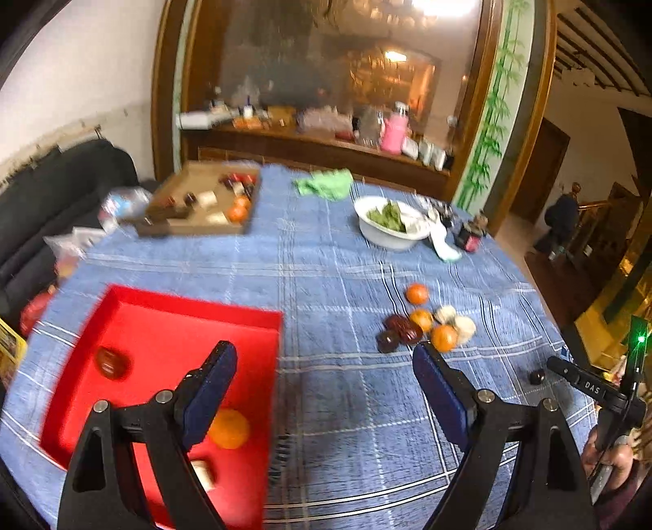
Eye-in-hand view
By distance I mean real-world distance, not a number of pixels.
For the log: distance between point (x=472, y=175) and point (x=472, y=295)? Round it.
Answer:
80 cm
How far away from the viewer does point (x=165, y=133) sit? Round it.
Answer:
101 cm
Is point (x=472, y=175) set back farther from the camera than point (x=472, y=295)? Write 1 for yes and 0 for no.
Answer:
1
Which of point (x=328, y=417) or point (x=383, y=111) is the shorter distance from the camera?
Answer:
point (x=328, y=417)
